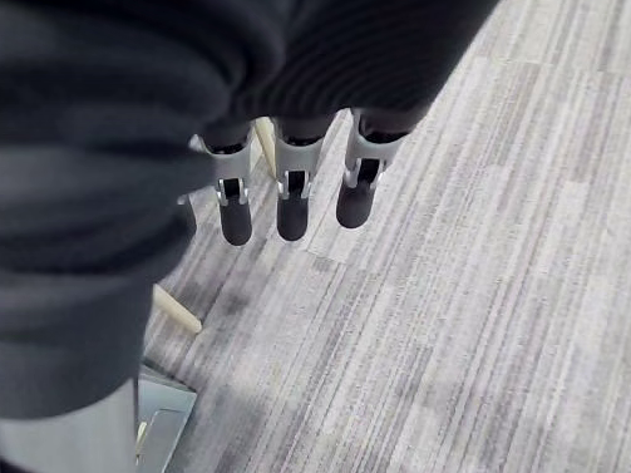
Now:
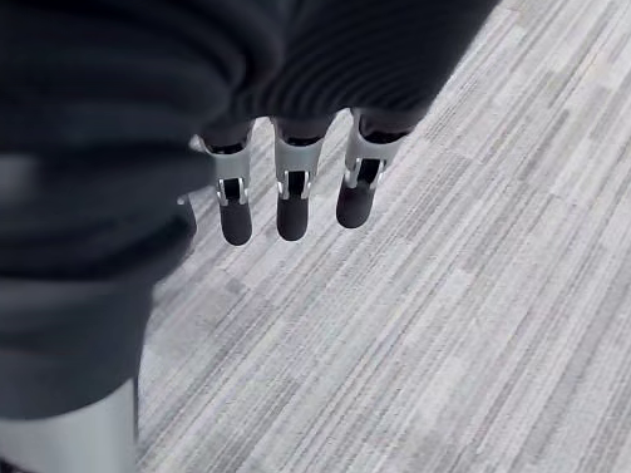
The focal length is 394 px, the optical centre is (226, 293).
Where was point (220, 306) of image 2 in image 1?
[314, 289]
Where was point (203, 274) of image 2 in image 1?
[285, 260]
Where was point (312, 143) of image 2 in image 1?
on the gripper
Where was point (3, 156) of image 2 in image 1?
on the gripper
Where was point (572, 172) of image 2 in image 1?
out of view
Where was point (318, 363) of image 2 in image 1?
[444, 321]
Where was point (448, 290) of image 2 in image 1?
[565, 207]
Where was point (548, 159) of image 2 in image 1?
[622, 43]
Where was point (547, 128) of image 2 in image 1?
[608, 12]
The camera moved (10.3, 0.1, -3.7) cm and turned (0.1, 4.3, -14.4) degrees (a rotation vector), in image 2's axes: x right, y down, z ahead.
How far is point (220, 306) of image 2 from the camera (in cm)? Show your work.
In image 1: (314, 289)
Lens distortion: small
Corrected for the turn = (314, 289) rotated by (-0.1, -4.3, 14.4) degrees = (282, 308)
Disparity in x = 282 - 220 = 62 px
Pixels from centre = 282 - 226 = 56 px
Depth = (focal length * move right - pixels from centre * move ahead) / disparity = (394 * 10.3 - 56 * (-3.7)) / 62 = (4058.2 - (-207.2)) / 62 = 4265.4 / 62 = 68.8 cm
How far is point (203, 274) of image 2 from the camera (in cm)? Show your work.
In image 1: (285, 260)
Lens distortion: small
Corrected for the turn = (285, 260) rotated by (-0.1, -4.3, 14.4) degrees = (262, 273)
Disparity in x = 262 - 203 = 59 px
Pixels from centre = 262 - 226 = 36 px
Depth = (focal length * move right - pixels from centre * move ahead) / disparity = (394 * 10.3 - 36 * (-3.7)) / 59 = (4058.2 - (-133.2)) / 59 = 4191.4 / 59 = 71.0 cm
